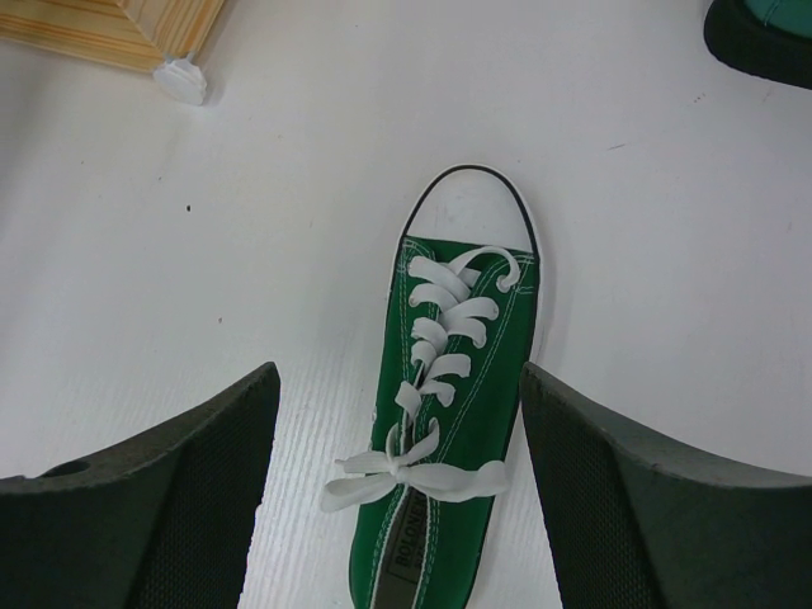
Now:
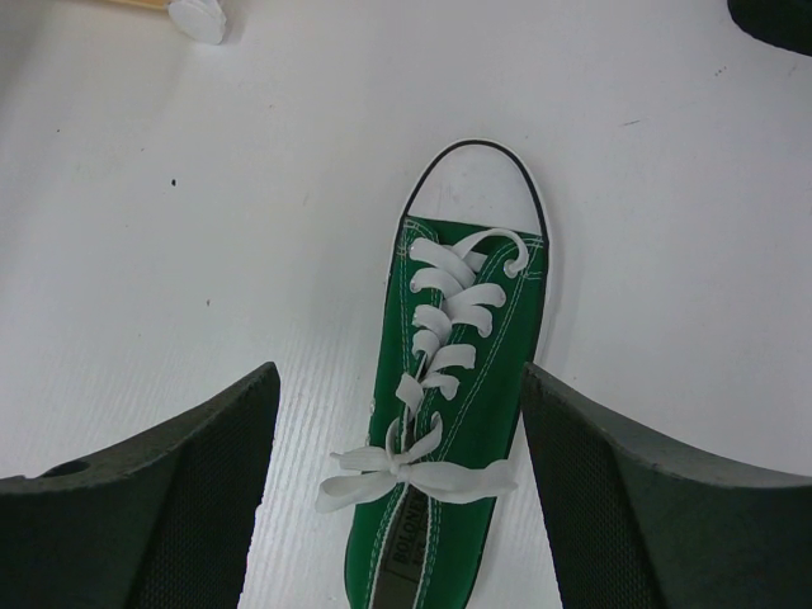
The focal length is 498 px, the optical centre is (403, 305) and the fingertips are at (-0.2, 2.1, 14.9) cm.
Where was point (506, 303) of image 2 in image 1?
[500, 316]
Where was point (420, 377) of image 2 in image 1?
[418, 384]
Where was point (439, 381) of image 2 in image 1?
[436, 388]
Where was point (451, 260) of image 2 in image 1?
[446, 276]
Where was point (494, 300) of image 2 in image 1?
[487, 312]
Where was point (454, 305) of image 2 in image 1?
[450, 317]
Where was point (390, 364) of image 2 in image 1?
[390, 374]
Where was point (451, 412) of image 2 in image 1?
[448, 418]
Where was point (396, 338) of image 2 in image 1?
[396, 349]
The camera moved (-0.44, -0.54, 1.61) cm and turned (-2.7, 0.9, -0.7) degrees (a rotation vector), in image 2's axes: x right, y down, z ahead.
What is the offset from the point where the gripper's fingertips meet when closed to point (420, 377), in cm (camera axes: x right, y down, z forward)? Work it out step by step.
Match in image 1: (418, 384)
Lens distortion: small
Without the rotation = (418, 384) rotated by (2.7, -0.9, 0.7) degrees = (409, 360)
Shift in y = 360 - 377 = -17 px
Pixels from centre = 360 - 305 = 55 px
Depth = (focal length * move down - pixels from centre * move ahead) / shift = (498 * (-0.54) - 55 * 1.61) / (-17) = (-268.92 - 88.55) / (-17) = -357.47 / (-17) = 21.0 cm
Right of the camera = (x - centre x) * depth / focal length = (420 - 403) * 21.0 / 498 = 0.7 cm
Down from the camera = (y - centre y) * depth / focal length = (377 - 305) * 21.0 / 498 = 3.0 cm
Offset = (right, down, depth) - fingertips = (0.7, 3.0, 21.0) - (-0.2, 2.1, 14.9) = (0.9, 0.9, 6.1) cm
Would closing now pinch that exact spot? no
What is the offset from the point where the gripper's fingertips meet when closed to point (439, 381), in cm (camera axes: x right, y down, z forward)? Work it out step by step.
Match in image 1: (436, 388)
Lens distortion: small
Without the rotation = (436, 388) rotated by (2.7, -0.9, 0.7) degrees = (427, 364)
Shift in y = 364 - 381 = -17 px
Pixels from centre = 364 - 305 = 59 px
Depth = (focal length * move down - pixels from centre * move ahead) / shift = (498 * (-0.54) - 59 * 1.61) / (-17) = (-268.92 - 94.99) / (-17) = -363.91 / (-17) = 21.4 cm
Right of the camera = (x - centre x) * depth / focal length = (439 - 403) * 21.4 / 498 = 1.5 cm
Down from the camera = (y - centre y) * depth / focal length = (381 - 305) * 21.4 / 498 = 3.3 cm
Offset = (right, down, depth) - fingertips = (1.5, 3.3, 21.4) - (-0.2, 2.1, 14.9) = (1.7, 1.2, 6.5) cm
Would closing now pinch that exact spot? no
